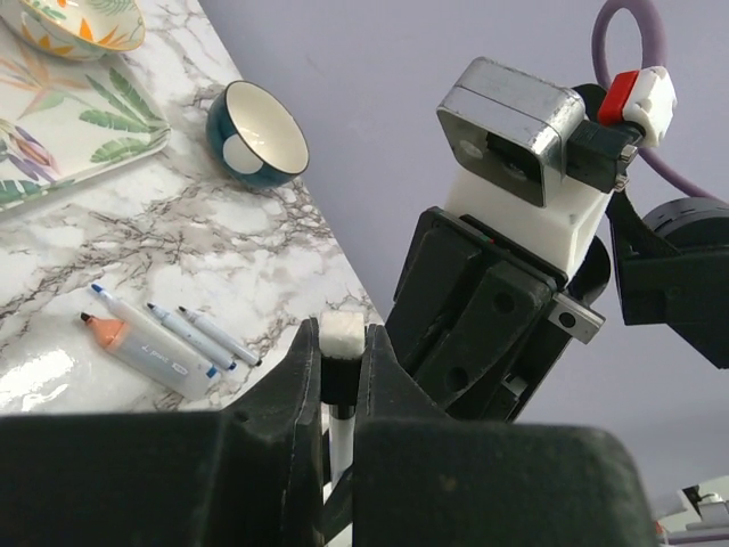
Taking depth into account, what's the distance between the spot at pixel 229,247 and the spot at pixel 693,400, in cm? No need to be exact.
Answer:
59 centimeters
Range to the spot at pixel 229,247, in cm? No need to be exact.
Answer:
44 centimeters
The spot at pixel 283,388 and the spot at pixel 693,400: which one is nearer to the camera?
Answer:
The spot at pixel 283,388
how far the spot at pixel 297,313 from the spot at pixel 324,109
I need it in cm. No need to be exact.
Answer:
30 centimeters
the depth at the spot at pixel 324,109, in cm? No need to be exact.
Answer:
61 centimeters
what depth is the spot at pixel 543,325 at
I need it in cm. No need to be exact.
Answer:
17 centimeters
